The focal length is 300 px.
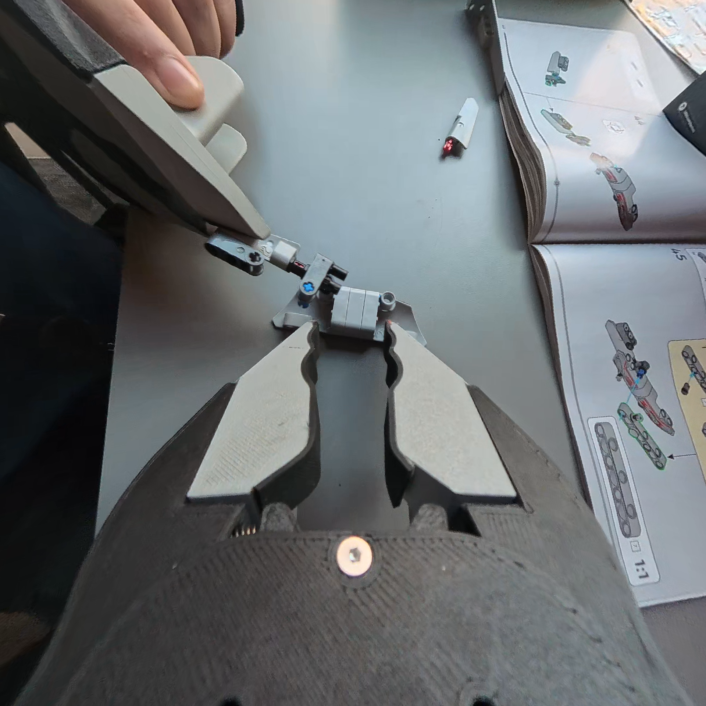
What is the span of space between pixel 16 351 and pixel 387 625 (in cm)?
25.7

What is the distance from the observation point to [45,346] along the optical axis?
196mm

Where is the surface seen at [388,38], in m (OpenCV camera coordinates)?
(0.026, -0.228, 0.215)

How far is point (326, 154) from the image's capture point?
18.7cm

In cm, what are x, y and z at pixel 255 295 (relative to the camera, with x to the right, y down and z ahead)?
(-5.3, -3.1, 16.2)

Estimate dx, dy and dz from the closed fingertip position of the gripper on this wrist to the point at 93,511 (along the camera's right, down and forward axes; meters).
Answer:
(-0.217, 0.147, 0.095)

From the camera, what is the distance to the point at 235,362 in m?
0.15

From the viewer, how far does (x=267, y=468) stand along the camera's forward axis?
6.8cm

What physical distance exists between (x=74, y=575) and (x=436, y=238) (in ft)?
1.24

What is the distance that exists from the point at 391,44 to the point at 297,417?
0.28 metres

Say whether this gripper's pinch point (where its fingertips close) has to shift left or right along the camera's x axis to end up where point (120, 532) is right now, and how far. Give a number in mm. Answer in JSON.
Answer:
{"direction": "left", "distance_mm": 44}

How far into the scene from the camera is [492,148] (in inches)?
7.90

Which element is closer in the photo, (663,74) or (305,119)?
(305,119)

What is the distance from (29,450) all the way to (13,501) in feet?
0.12

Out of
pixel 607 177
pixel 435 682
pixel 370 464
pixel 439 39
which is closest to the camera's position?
pixel 435 682

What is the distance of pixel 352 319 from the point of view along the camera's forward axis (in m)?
0.14

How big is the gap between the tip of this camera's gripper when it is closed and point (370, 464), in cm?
7.0

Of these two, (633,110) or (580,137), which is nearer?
(580,137)

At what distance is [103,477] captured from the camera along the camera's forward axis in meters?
0.13

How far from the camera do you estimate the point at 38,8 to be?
8.4 cm

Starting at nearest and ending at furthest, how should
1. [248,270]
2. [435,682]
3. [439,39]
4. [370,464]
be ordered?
[435,682], [248,270], [370,464], [439,39]

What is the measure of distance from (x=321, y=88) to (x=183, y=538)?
0.26m

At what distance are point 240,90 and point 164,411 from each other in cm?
14.7

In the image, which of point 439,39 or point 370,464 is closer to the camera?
point 370,464

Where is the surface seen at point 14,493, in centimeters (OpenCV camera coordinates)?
(-21.8, 9.0, 19.1)

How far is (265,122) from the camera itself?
18.8cm

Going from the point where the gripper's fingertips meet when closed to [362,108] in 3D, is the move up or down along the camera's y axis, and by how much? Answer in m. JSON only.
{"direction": "up", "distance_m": 0.149}
